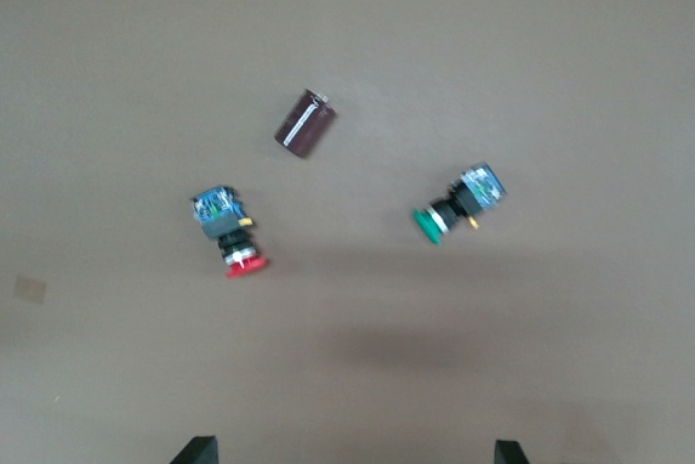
Q1. Suppose the dark cylinder @ (311, 116) is centered in the frame; which way should the camera turn to center the green cap @ (425, 219) instead, left or right?
Options: left | right
A1. right

Q2. In a horizontally mirrored copy of this shot, the green cap @ (425, 219) sits on which side of the dark cylinder @ (311, 116), right or left?
Options: right | left
A2. left

